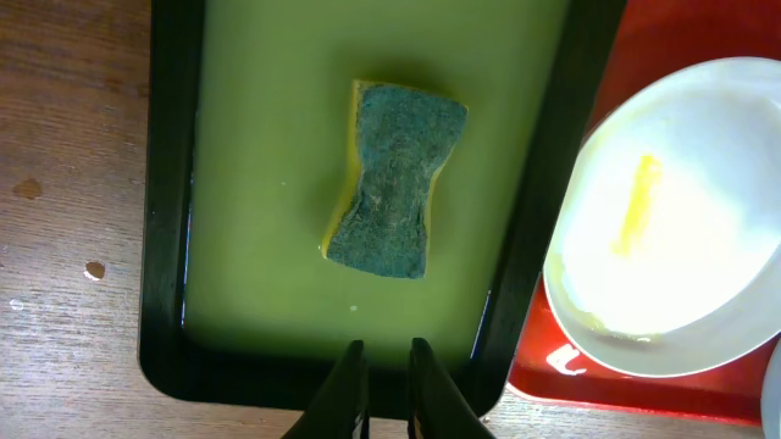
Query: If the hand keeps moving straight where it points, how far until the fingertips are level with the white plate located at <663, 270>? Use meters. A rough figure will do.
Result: 0.14 meters
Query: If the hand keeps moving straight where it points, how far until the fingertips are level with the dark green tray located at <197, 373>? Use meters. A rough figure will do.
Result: 0.08 meters
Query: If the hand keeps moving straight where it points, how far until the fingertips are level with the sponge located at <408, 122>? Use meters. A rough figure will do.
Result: 0.11 meters
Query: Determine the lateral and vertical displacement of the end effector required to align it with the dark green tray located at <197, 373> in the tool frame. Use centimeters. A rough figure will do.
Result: 10 centimeters to the left; 10 centimeters down
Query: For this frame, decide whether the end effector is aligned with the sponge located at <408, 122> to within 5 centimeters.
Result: Yes
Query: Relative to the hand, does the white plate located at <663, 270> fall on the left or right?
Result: Right
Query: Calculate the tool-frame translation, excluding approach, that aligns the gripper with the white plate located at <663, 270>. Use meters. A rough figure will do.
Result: 0.17 meters to the right; 0.06 meters down
